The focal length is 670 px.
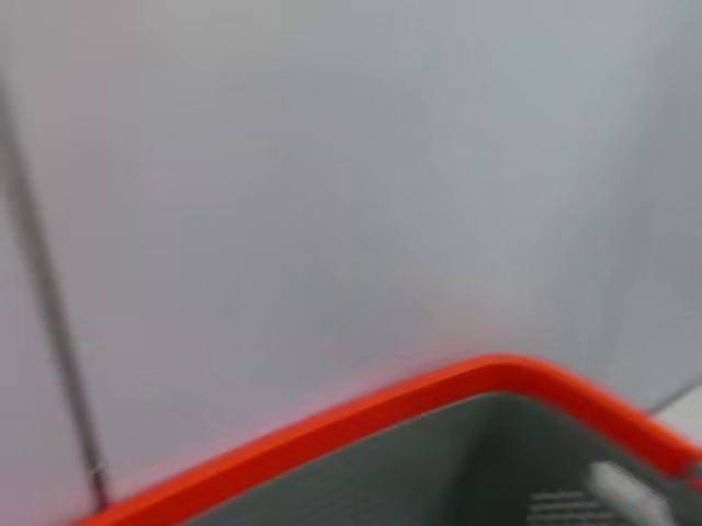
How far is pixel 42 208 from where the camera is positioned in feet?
0.802

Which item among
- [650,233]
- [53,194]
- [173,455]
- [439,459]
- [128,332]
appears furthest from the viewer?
[650,233]

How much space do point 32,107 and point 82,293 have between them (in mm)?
74

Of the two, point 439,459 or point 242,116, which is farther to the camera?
point 439,459

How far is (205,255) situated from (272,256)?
0.112 feet

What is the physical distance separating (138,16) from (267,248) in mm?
113

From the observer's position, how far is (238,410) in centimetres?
33.9

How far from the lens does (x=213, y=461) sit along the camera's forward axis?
1.107 ft

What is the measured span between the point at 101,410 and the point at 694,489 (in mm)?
295

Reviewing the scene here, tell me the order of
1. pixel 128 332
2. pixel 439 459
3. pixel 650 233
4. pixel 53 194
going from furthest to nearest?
pixel 650 233
pixel 439 459
pixel 128 332
pixel 53 194

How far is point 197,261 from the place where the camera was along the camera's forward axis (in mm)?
289

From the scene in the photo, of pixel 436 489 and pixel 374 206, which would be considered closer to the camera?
pixel 374 206

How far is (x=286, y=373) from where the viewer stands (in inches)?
13.68

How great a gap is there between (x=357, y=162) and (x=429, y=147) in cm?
4.6

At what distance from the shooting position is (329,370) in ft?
1.199

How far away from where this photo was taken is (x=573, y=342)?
51.2 centimetres

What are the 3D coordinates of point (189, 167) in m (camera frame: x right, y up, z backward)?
(-0.062, 0.040, -0.270)

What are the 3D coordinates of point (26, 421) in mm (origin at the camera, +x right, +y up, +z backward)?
(-129, -63, -276)

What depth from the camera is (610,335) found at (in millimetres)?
543

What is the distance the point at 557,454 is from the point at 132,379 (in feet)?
0.850

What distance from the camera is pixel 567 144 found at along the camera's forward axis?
408 millimetres

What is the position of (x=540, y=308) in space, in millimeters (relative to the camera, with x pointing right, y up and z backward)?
(136, -29, -464)

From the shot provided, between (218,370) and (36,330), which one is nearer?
(36,330)
